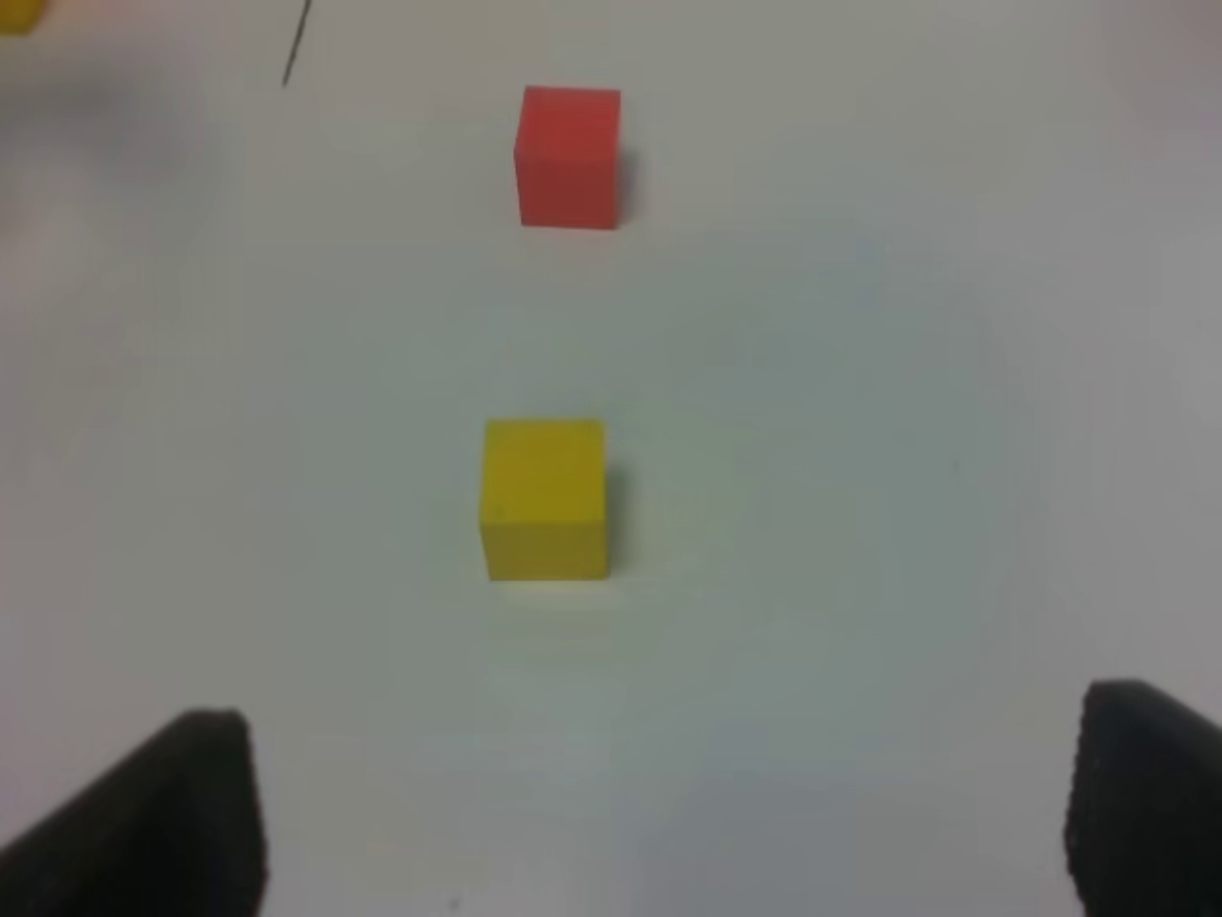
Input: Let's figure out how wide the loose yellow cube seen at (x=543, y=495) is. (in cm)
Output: 3.8 cm
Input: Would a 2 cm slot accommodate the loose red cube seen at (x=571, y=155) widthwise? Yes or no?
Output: no
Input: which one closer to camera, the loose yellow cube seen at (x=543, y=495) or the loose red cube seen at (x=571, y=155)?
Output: the loose yellow cube
